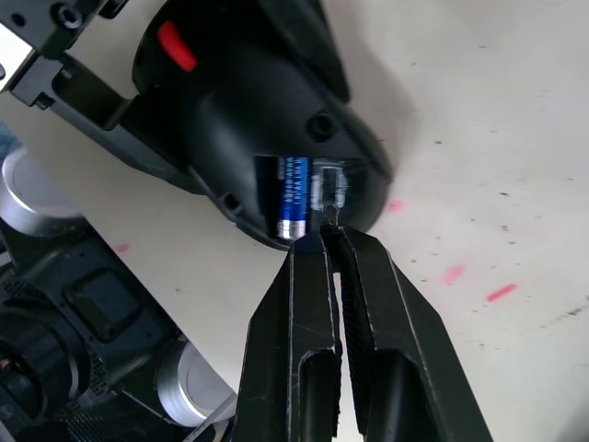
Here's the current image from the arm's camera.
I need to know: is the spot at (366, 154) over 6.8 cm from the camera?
Yes.

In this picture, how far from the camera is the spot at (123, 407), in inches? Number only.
13.9

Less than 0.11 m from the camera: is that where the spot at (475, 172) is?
No.

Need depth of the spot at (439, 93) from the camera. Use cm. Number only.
13.0

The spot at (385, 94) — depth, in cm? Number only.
13.4

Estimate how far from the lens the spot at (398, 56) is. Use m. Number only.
0.129

